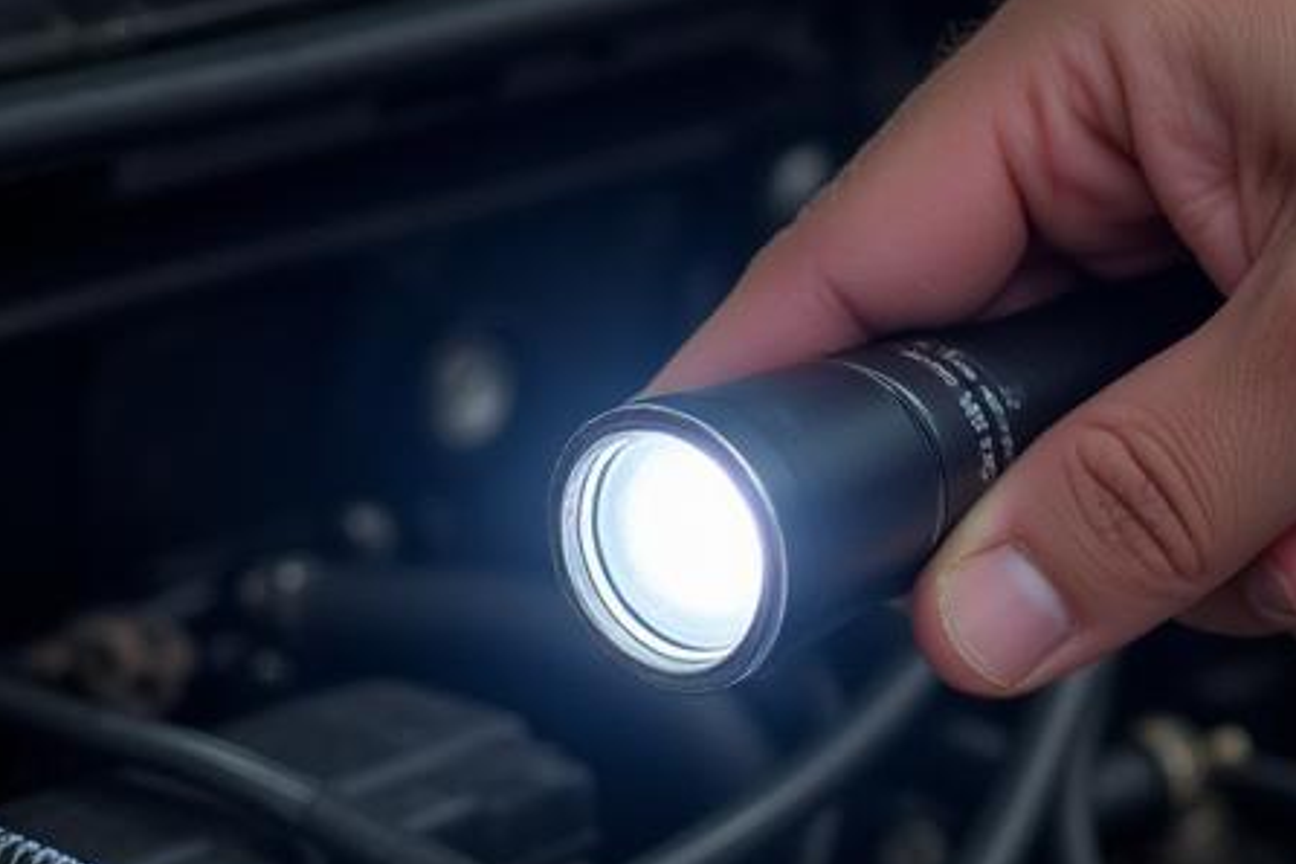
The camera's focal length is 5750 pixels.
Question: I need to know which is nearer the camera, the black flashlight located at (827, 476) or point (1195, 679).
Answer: black flashlight located at (827, 476)

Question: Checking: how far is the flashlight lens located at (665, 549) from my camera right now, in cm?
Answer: 83.1

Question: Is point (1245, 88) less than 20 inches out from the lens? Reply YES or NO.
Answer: NO.

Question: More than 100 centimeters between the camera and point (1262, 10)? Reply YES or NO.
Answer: NO.

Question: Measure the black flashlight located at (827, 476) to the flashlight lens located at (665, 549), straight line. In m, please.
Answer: 0.034

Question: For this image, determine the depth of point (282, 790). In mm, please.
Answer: 857

